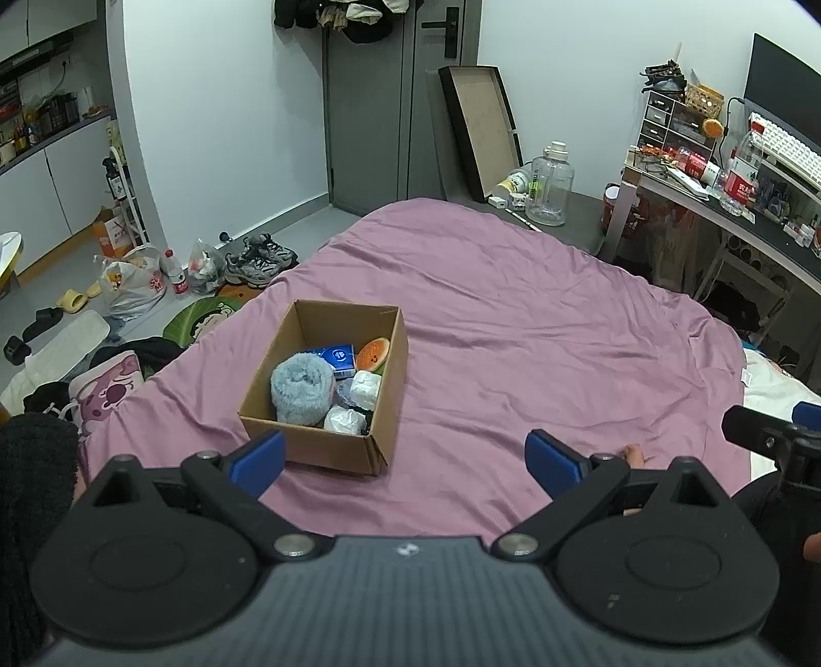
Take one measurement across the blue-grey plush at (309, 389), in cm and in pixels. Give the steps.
Actual span ≈ 7.4 cm
Edges: (271, 389), (333, 389)
Span in pixels = 333 − 271 = 62 px
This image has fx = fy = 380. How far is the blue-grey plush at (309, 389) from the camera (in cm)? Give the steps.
Distance = focal length × actual span ÷ span in pixels = 380 × 7.4 ÷ 62 = 45.4 cm
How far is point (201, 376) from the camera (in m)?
0.52
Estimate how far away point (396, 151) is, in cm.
149.8
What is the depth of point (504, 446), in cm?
43.8
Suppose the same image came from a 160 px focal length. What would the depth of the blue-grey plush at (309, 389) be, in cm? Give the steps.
Distance = focal length × actual span ÷ span in pixels = 160 × 7.4 ÷ 62 = 19.1 cm
